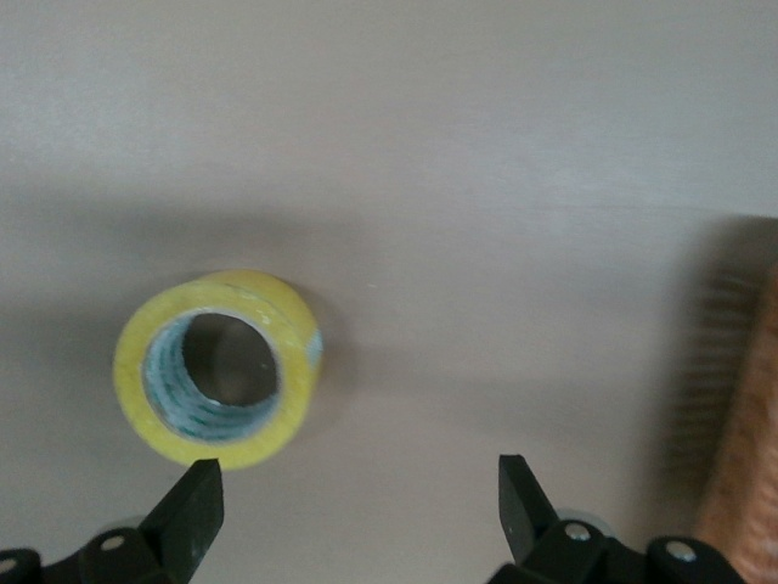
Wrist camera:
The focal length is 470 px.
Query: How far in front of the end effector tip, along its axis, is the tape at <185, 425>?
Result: 0.11 metres
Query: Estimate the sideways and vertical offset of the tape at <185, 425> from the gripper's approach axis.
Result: left by 0.11 metres, down by 0.03 metres
